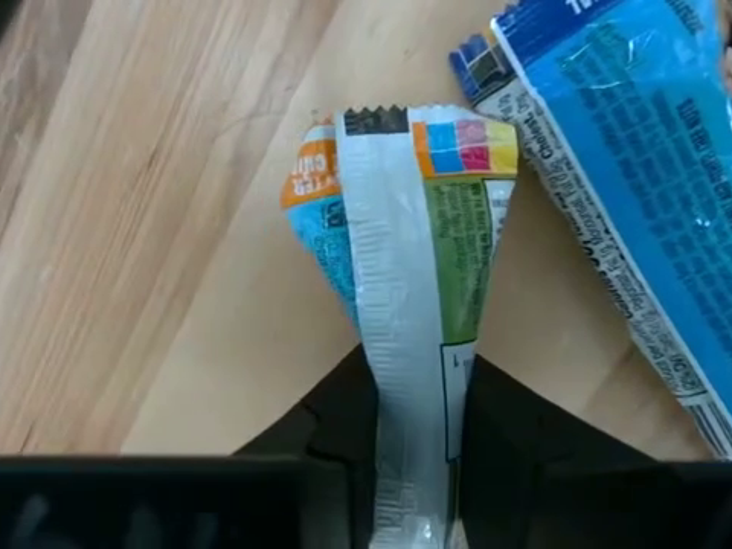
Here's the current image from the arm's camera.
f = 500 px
Query: Estimate the distance that separates the spot at x=95, y=275 and the bar at x=401, y=229. [mm]
Result: 76
Query: Is the bar at x=401, y=229 at less than 40 mm from the camera?
Result: no
Query: depth check: the spot at x=560, y=95 beyond the spot at x=563, y=450?
Result: yes
Query: Is the spot at x=622, y=92 or the spot at x=160, y=441 the nearer one?
Result: spot at x=622, y=92
Query: Is the gap between the camera and the spot at x=595, y=410 smaller than 230 mm?
Result: yes
